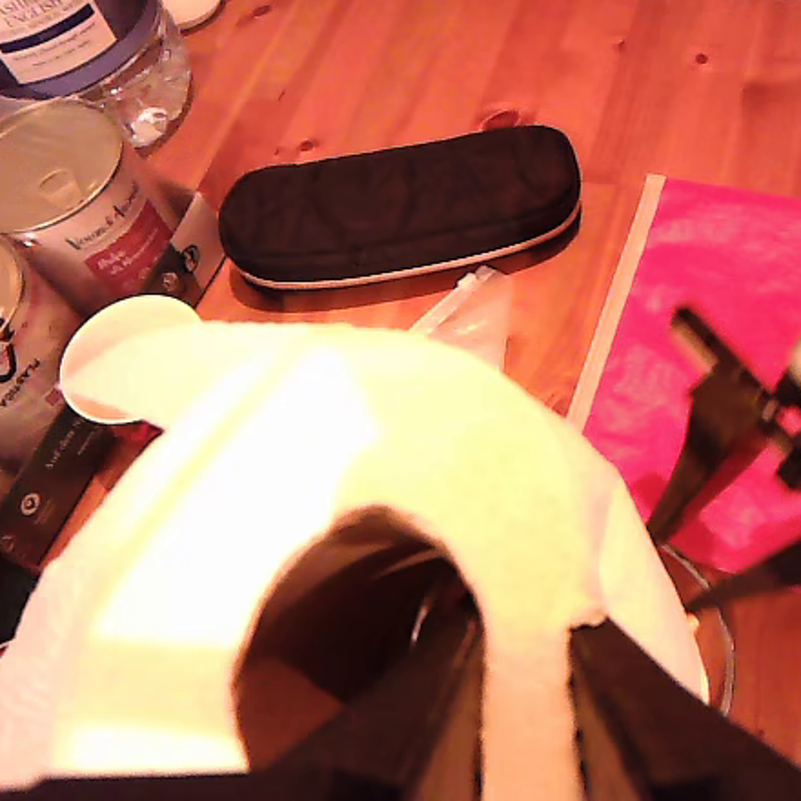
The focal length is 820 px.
1. Work out how far the black case near (401, 204) is from the camera's viewpoint.
around 0.53 metres
2. What is the true length of the black case near (401, 204), not its size in pixels?
around 0.23 metres
